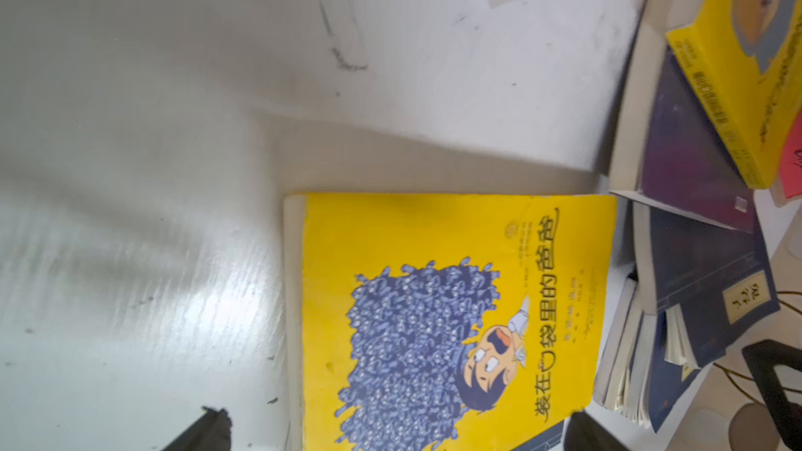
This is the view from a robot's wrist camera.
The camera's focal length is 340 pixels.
For someone behind the camera facing the same way, is the yellow label at (748, 295) on their left-hand side? -> No.
Is the right half of the image free of the book at (758, 20)? -> No.
For someone standing in front of the camera and facing it, is the yellow label at (748, 295) to their right or left? -> Left.
If the gripper must move away from the book at (758, 20), should it shift left or right in this view? -> Left.
If a horizontal line swept up the image from its bottom edge, which would it touch first, the book at (758, 20) or the yellow label at (748, 295)? -> The yellow label.
